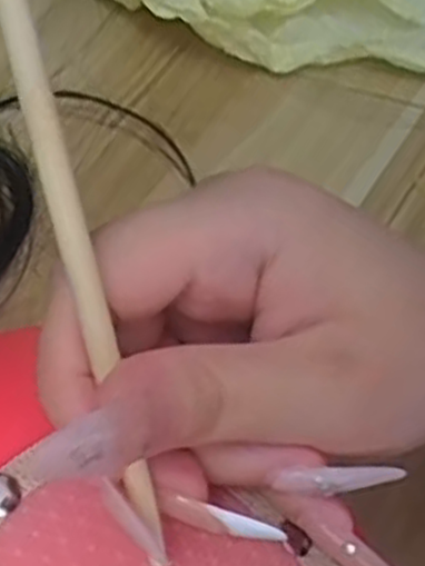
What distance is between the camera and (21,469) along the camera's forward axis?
18.1 cm

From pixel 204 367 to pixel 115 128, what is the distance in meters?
0.272

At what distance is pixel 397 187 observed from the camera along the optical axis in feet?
1.386

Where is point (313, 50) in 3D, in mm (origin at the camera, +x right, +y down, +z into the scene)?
(49, -116, 449)

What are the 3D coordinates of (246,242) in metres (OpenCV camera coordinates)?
(0.006, -0.008, 0.170)

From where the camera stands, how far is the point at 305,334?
175 mm

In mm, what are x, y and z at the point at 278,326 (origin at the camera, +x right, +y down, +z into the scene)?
(13, 9, 176)

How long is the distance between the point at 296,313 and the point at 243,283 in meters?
0.013

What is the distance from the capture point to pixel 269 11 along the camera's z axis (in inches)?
17.34

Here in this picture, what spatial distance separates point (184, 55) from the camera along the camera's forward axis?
446mm

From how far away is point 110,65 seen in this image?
43.9cm

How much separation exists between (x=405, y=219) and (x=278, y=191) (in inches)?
10.47

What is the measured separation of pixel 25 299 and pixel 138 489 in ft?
0.659

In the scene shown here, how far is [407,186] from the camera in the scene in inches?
16.55

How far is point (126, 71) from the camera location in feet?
1.432

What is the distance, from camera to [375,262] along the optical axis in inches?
7.30

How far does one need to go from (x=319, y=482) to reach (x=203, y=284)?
50mm

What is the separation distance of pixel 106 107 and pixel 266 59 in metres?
0.085
